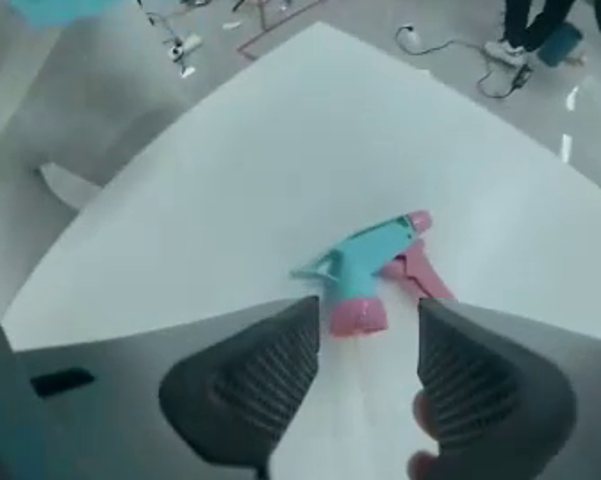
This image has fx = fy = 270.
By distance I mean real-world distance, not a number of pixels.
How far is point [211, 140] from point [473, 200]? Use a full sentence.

The Euclidean distance from point [211, 140] to point [473, 200] measures 8.6 inches.

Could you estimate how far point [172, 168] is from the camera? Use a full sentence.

Point [172, 168] lies at roughly 8.3 inches from the camera.

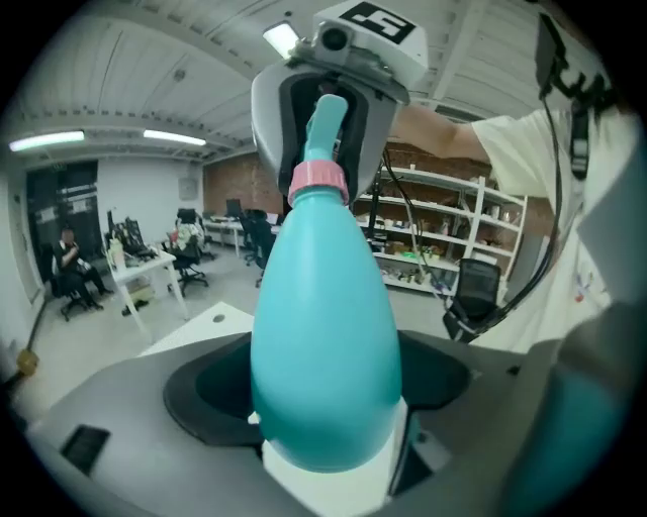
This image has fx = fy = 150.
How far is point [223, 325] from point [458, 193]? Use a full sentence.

The Euclidean distance from point [223, 325] to point [458, 193] measures 142.2 inches.

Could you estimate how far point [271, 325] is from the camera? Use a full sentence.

Point [271, 325] lies at roughly 2.6 inches from the camera.

